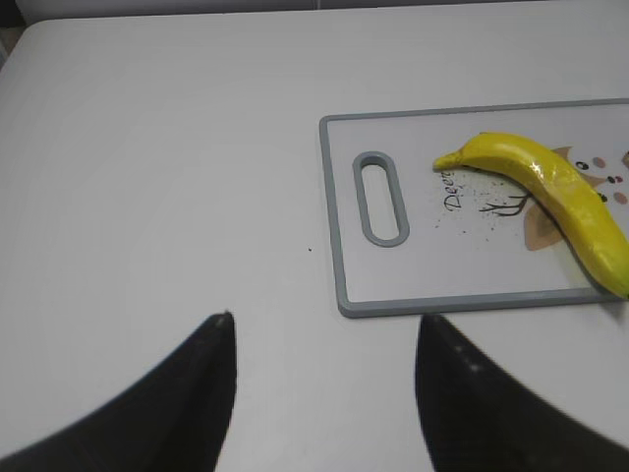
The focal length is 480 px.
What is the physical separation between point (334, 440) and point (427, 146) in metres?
0.286

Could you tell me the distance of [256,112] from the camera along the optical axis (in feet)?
1.704

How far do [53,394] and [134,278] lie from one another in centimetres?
9.9

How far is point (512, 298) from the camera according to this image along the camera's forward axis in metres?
0.367

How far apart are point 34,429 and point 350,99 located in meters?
0.406

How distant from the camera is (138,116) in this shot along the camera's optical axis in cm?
52.1

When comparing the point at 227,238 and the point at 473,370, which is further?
the point at 227,238

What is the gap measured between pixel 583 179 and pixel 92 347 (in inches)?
16.03

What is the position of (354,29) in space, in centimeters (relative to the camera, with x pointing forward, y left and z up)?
(61.1, -4.7, 24.2)

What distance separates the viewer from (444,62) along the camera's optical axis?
1.849 ft

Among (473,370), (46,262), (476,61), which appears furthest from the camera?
(476,61)

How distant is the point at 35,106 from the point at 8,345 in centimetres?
29.2

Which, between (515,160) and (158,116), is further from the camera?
(158,116)

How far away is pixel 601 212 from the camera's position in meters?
0.378

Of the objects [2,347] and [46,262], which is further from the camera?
[46,262]

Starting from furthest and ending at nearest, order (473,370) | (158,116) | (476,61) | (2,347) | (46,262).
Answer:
(476,61) > (158,116) > (46,262) > (2,347) > (473,370)

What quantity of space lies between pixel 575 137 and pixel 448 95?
5.20 inches

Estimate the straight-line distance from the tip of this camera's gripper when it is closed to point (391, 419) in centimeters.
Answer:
22.8

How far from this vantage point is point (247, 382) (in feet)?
1.111

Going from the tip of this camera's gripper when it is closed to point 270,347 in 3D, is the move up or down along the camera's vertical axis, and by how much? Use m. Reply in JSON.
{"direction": "down", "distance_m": 0.060}

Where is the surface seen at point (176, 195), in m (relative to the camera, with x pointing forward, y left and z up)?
(0.449, 0.131, 0.025)

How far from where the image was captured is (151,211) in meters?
0.437

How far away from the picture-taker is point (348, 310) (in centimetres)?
36.2

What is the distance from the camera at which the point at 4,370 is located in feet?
1.143

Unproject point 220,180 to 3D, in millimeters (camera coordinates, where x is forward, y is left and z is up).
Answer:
(459, 92, 39)

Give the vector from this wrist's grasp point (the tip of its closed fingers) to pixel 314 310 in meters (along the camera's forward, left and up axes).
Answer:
(0.251, 0.004, -0.036)

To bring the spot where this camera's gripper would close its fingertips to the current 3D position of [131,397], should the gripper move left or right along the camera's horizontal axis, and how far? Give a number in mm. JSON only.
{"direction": "left", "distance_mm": 33}
